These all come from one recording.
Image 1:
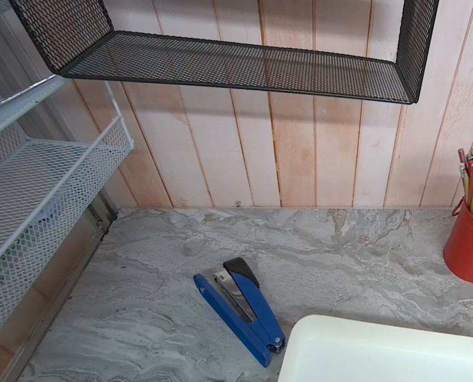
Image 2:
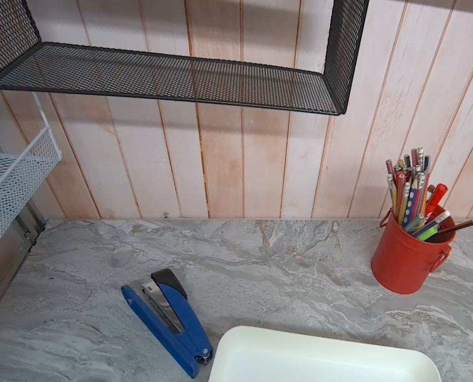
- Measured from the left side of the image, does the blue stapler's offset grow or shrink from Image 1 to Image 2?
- shrink
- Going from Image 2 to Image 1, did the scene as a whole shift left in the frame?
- no
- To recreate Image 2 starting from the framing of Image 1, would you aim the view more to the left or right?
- right
